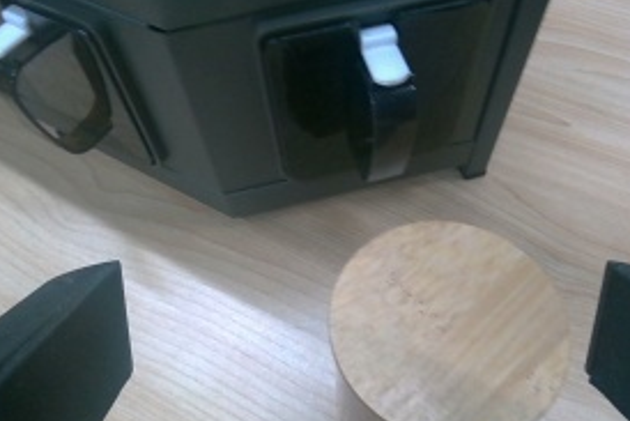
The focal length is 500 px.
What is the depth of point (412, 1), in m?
0.156
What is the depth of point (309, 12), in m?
0.155
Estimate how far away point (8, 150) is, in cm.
28.7
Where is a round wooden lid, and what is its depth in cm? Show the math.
Location: (449, 311)
Edge pixels: (332, 333), (566, 333)
Size in pixels = 566 - 332 = 234 px
True size ≈ 6.0 cm
Distance from the camera = focal length · true size / size in pixels = 500 · 6.0 / 234 = 12.8 cm
